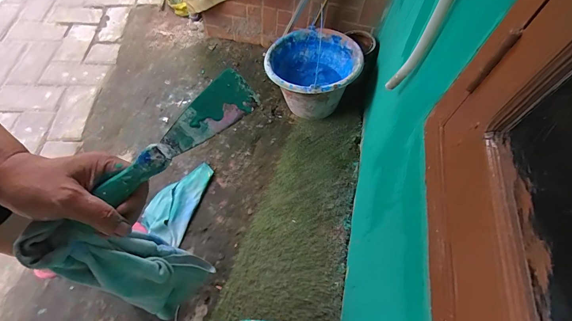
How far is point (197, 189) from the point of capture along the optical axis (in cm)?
83.5

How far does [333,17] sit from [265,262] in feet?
2.635

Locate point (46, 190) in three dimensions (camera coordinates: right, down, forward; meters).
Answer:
(-0.192, 0.024, 0.245)

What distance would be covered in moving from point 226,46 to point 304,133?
491mm

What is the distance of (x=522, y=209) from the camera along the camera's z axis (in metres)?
0.243

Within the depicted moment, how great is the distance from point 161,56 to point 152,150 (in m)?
0.985

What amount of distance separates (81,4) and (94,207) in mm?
1466

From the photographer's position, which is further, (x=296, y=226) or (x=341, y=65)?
(x=341, y=65)

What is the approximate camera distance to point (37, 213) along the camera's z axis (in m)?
0.244

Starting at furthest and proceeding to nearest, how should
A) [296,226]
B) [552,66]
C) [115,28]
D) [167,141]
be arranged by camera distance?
[115,28], [296,226], [167,141], [552,66]

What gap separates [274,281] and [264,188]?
0.791 ft

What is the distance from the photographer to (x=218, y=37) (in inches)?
45.19

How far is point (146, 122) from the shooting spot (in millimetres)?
946

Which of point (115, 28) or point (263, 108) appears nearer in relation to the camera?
point (263, 108)

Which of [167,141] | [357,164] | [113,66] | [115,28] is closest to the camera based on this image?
[167,141]

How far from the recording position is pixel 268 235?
2.480 feet

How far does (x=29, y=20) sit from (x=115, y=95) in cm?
67.1

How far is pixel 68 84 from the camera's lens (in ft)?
3.314

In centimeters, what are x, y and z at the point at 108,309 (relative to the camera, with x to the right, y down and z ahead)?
(-38.9, 32.7, 67.5)

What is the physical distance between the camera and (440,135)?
39.3cm

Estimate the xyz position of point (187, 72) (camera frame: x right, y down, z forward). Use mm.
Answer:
(-352, -316, 1087)

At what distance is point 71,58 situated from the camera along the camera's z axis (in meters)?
1.107

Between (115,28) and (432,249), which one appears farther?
(115,28)
